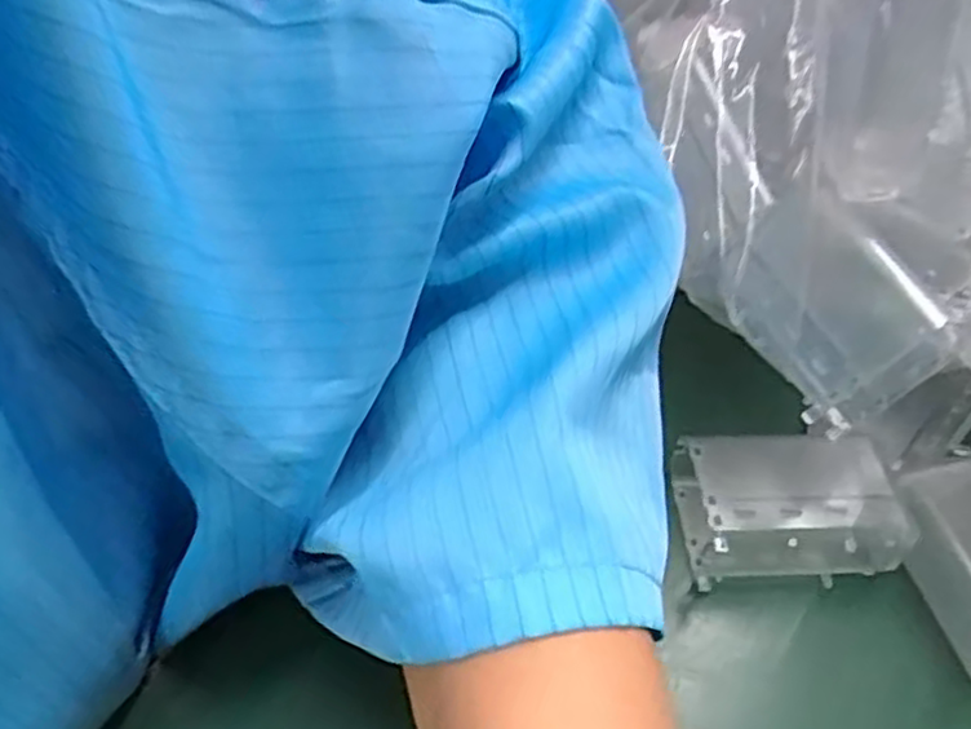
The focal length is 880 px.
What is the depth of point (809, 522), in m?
0.238
